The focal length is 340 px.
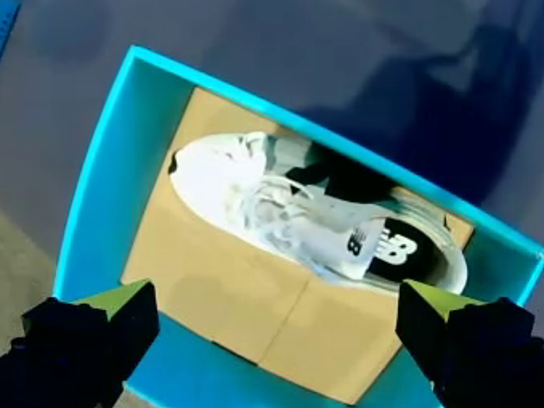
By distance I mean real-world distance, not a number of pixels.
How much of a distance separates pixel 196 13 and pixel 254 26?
7.7 centimetres

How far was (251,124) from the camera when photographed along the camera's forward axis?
360mm

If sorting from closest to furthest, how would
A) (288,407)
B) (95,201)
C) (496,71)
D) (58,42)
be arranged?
(95,201), (496,71), (288,407), (58,42)

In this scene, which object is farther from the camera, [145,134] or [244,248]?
[244,248]

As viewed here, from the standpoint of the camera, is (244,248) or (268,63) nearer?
(268,63)

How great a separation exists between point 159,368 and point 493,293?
340 mm

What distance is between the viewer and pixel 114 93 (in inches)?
9.34

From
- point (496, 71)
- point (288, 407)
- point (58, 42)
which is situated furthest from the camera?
point (58, 42)

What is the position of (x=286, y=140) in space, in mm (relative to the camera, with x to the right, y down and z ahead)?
(14, -62, 331)

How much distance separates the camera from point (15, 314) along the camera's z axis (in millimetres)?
1576

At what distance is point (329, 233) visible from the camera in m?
0.263

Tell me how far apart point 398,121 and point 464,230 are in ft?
0.476

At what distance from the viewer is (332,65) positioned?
1.109ft

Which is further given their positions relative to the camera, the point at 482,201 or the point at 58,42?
the point at 58,42

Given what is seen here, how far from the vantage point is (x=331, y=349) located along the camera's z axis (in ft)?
1.264

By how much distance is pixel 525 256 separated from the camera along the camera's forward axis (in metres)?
0.225

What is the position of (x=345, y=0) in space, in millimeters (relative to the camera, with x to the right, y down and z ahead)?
(83, -224, 323)

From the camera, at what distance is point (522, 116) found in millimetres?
310

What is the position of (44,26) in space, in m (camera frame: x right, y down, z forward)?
(-0.366, -0.264, 0.392)

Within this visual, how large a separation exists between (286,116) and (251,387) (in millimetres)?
315

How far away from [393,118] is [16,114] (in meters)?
0.556

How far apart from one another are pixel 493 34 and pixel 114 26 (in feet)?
1.586

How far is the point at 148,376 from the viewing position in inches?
11.98
